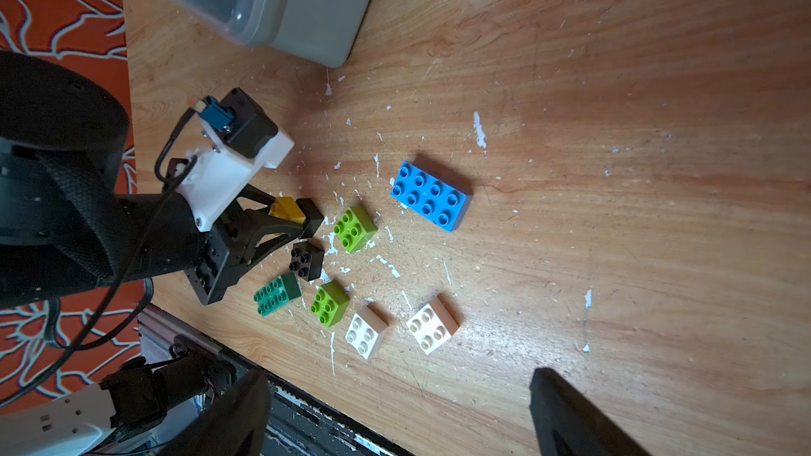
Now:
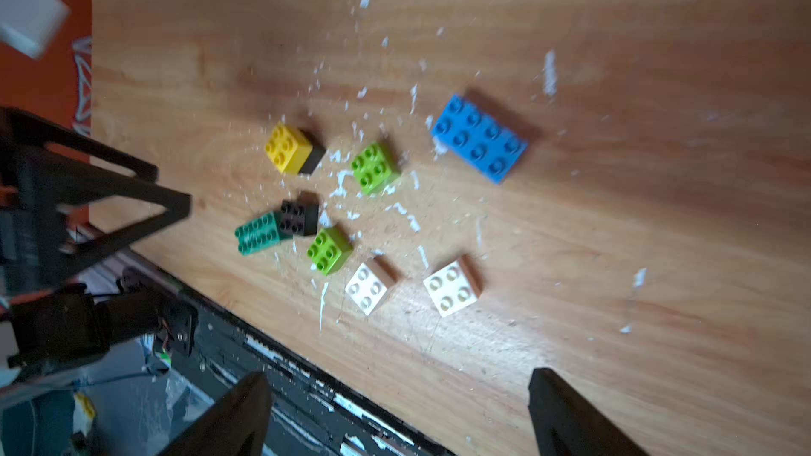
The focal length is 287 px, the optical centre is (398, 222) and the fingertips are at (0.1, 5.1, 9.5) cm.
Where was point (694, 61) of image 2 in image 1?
[592, 104]
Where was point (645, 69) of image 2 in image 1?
[554, 116]
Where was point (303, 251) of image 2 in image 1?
[309, 307]
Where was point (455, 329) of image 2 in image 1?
[443, 363]
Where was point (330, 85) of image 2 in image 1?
[312, 162]
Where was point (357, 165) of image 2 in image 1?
[339, 229]
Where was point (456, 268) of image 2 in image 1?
[430, 309]
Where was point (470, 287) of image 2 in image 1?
[444, 325]
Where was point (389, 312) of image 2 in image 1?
[387, 353]
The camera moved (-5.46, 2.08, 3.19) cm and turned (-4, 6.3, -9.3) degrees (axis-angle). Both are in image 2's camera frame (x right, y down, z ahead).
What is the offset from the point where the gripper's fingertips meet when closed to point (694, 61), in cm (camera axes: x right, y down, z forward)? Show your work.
In image 1: (592, 104)
Lens distortion: small
Corrected for the turn = (592, 104) rotated by (4, -6.3, 9.3) degrees = (570, 118)
Parallax in x = 570 - 694 = -124 px
Pixels from centre = 570 - 398 = 172 px
Depth = (focal length * move right - pixels from centre * move ahead) / parallax = (287 * (-5.46) - 172 * 3.19) / (-124) = (-1567.02 - 548.68) / (-124) = -2115.7 / (-124) = 17.1 cm
Right of the camera ~ 17.7 cm
Down from the camera ~ -8.9 cm
Offset = (right, down, depth) - fingertips = (17.7, -8.9, 17.1) - (0.1, 5.1, 9.5) = (17.6, -14.0, 7.6) cm
Would the fingertips close on that exact spot? no
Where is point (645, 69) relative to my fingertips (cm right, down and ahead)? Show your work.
In image 1: (554, 116)
Lens distortion: small
Corrected for the turn = (554, 116) rotated by (4, -6.3, 9.3) degrees = (534, 123)
Parallax in x = 534 - 645 = -111 px
Pixels from centre = 534 - 398 = 136 px
Depth = (focal length * move right - pixels from centre * move ahead) / parallax = (287 * (-5.46) - 136 * 3.19) / (-111) = (-1567.02 - 433.84) / (-111) = -2000.86 / (-111) = 18.0 cm
Right of the camera ~ 15.5 cm
Down from the camera ~ -8.9 cm
Offset = (right, down, depth) - fingertips = (15.5, -8.9, 18.0) - (0.1, 5.1, 9.5) = (15.4, -14.0, 8.5) cm
Would the fingertips close on that exact spot? no
